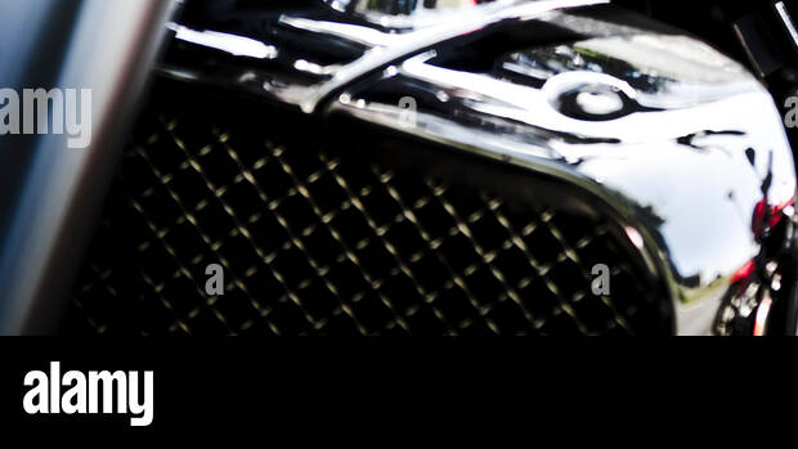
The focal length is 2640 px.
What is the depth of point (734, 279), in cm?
81.5
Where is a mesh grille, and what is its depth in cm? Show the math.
Location: (341, 248)
Opposite edges: (104, 223), (651, 283)
Size in pixels = sqrt((651 - 104)^2 + (283 - 223)^2) = 550 px
Real size ≈ 17.4 cm
Distance from the camera = focal length * real size / size in pixels = 2640 * 17.4 / 550 = 83.5 cm
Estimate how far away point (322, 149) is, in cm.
82.1
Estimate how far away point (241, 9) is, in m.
0.829
